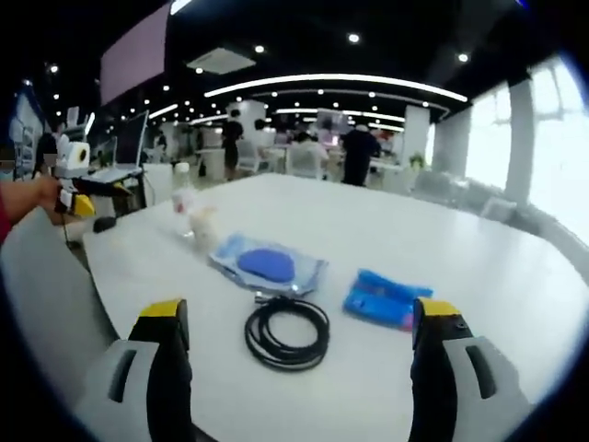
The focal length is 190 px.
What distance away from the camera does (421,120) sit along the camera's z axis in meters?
4.349

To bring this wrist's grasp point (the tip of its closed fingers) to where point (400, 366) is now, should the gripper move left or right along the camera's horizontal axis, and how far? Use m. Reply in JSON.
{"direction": "right", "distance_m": 0.115}

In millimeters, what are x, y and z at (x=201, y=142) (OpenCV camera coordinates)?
(-2694, -2066, 4646)

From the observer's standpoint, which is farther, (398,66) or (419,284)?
(398,66)

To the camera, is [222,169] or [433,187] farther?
[222,169]

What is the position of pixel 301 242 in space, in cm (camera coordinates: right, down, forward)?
(0.7, 6.0, 45.8)

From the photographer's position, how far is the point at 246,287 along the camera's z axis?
0.297 metres

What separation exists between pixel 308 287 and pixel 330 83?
541.5cm

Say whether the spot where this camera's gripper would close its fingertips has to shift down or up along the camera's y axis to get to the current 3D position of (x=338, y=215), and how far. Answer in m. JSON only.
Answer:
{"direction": "up", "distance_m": 0.059}

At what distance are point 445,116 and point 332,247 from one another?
6.079m

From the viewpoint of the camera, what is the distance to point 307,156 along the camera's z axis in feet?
8.646

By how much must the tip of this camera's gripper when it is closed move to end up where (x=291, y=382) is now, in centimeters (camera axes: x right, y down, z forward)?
(-1.9, 12.3, 2.6)

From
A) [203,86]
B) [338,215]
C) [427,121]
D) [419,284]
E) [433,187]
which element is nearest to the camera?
[419,284]

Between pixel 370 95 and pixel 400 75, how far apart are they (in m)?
1.501

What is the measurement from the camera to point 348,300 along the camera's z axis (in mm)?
263

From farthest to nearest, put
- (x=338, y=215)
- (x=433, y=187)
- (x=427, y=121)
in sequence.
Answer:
1. (x=427, y=121)
2. (x=433, y=187)
3. (x=338, y=215)

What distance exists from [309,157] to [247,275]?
2503 millimetres

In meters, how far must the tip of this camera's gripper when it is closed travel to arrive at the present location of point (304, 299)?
0.173

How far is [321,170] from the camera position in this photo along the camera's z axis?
2.759 metres

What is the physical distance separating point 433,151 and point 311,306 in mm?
6162

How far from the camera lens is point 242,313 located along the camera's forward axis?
0.245 m

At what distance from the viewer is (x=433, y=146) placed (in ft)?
14.862

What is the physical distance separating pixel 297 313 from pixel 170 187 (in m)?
2.268

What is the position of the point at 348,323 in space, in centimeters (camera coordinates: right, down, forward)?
(7.0, 15.0, 23.9)

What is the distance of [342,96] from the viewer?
4.850 metres

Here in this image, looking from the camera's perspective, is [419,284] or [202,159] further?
[202,159]

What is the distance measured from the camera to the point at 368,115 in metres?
4.912
